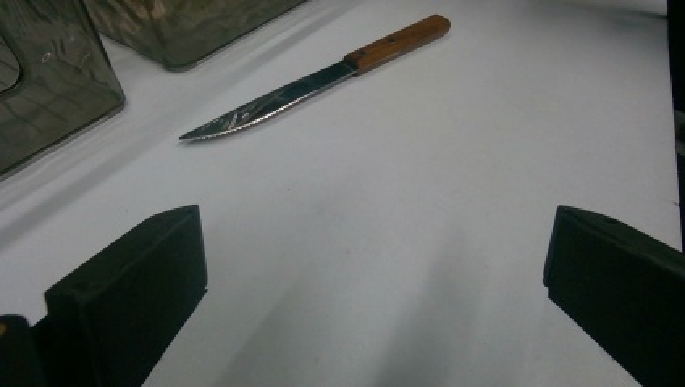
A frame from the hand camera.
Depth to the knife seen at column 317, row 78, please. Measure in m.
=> 0.204 metres
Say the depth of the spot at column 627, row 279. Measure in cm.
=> 6.1 centimetres
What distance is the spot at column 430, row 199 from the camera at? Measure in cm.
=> 16.5 centimetres
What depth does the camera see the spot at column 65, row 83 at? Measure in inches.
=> 5.9 inches
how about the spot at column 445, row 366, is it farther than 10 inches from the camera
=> no
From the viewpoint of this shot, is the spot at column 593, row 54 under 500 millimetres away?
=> yes
